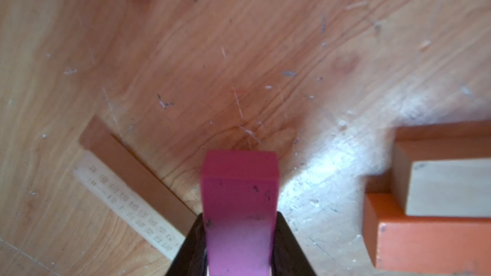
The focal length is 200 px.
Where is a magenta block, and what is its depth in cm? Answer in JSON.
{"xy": [239, 174], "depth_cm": 7.0}
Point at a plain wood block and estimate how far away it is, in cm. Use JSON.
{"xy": [455, 176], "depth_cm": 7.0}
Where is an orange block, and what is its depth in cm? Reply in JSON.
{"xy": [470, 246], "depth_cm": 7.6}
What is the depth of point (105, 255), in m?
0.157
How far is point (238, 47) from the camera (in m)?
0.079
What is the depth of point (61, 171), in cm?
12.9
